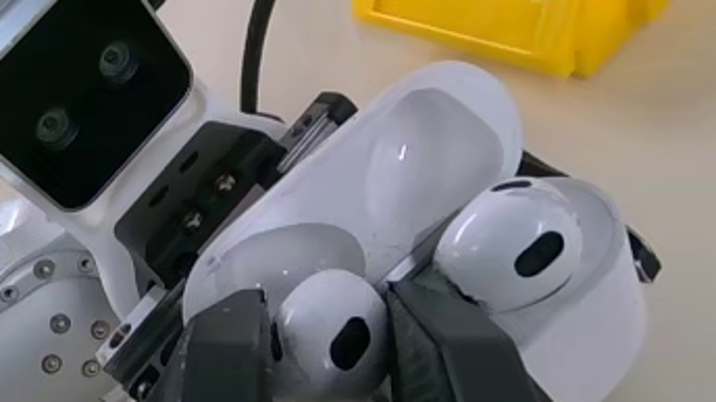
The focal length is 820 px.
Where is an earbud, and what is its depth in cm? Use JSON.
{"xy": [508, 250], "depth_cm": 11.1}
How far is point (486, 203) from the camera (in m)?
0.11
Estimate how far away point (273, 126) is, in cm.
19.3
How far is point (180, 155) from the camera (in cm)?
18.0
